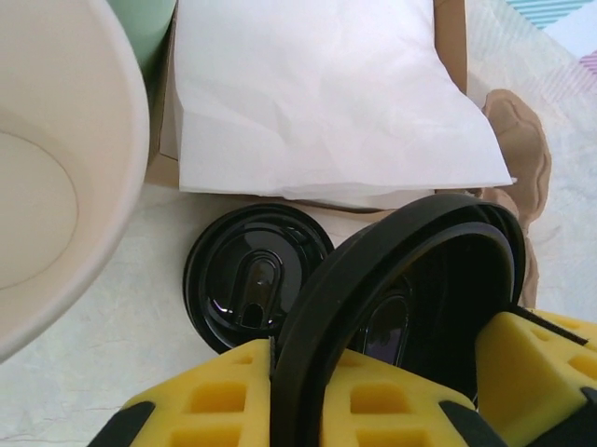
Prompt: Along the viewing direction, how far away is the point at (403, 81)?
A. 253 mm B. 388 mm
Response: A. 253 mm

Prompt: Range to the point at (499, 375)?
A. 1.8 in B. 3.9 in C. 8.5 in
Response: B. 3.9 in

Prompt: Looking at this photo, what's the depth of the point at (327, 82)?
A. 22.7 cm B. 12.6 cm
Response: A. 22.7 cm

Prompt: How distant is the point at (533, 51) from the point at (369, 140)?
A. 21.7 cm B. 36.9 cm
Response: B. 36.9 cm

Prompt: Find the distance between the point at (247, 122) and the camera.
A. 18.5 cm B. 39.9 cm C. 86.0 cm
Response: A. 18.5 cm

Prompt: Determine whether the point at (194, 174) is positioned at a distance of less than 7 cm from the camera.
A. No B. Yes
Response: A. No

